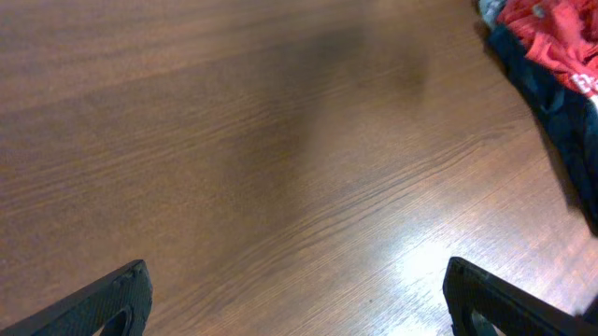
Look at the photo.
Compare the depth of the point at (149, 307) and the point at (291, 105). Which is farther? The point at (291, 105)
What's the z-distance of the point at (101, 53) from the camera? 34.5 centimetres
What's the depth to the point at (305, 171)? 39.2 centimetres
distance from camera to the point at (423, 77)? 51.1 centimetres
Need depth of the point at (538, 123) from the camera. 58.8 centimetres
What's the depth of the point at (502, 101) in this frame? 56.7 centimetres
